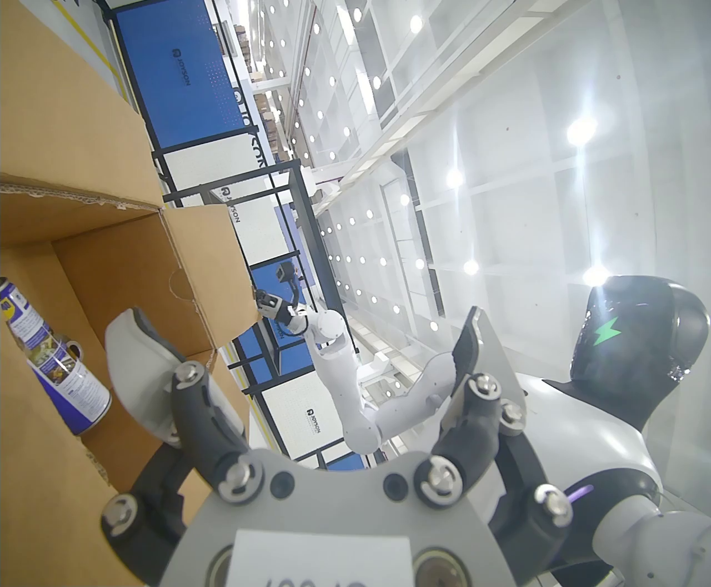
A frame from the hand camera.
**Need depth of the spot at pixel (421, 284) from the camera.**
About 21.1ft.

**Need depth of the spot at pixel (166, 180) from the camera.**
About 8.6ft.

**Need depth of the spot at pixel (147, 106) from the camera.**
About 8.0ft.

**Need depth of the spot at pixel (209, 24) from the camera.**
About 7.8ft.

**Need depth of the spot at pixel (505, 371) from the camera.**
About 0.3ft.

